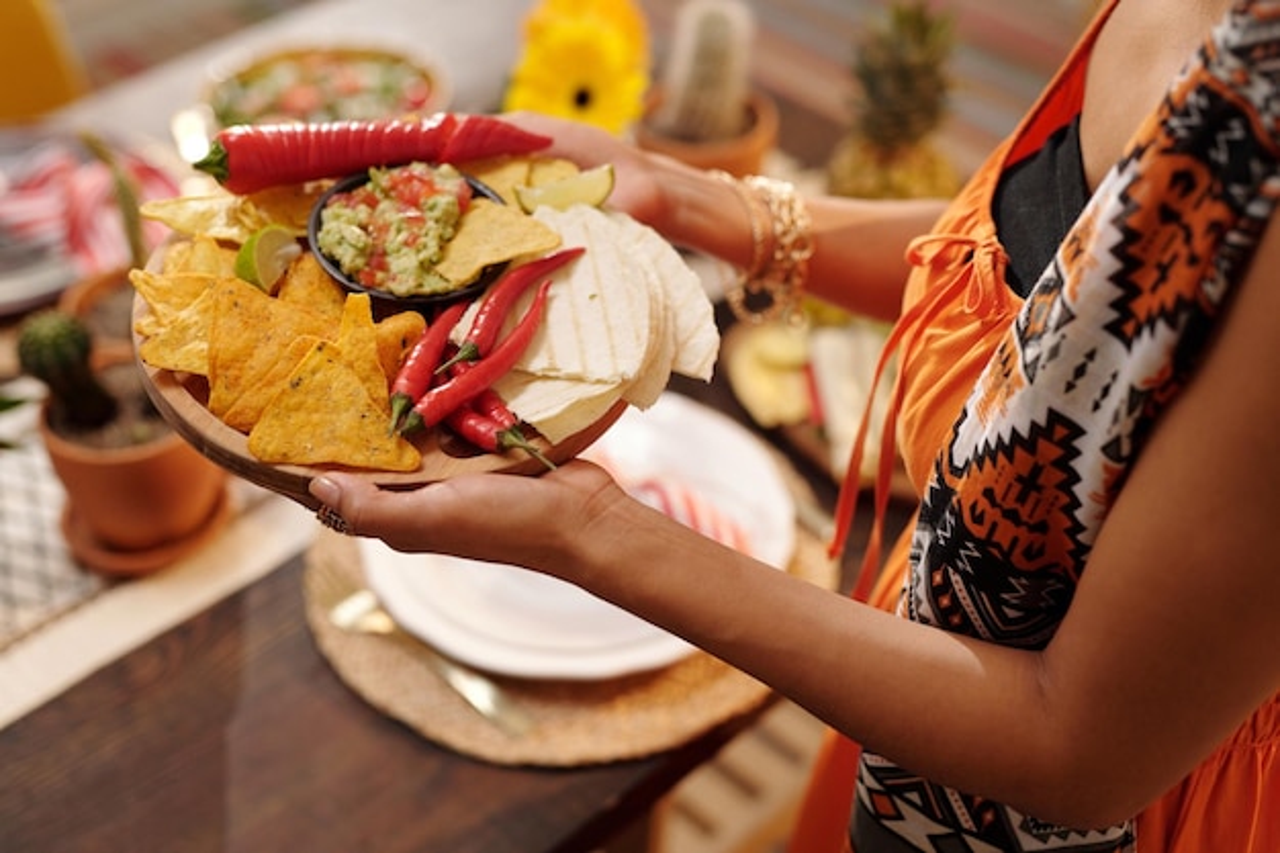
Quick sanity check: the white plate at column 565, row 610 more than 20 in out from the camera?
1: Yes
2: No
1
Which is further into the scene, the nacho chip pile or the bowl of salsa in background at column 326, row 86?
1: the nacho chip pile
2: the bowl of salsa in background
2
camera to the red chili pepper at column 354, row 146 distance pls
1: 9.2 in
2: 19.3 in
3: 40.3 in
3
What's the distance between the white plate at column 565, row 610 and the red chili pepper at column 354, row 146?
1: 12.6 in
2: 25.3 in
1
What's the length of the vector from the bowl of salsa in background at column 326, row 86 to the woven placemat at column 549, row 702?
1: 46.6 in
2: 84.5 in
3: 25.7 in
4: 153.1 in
3
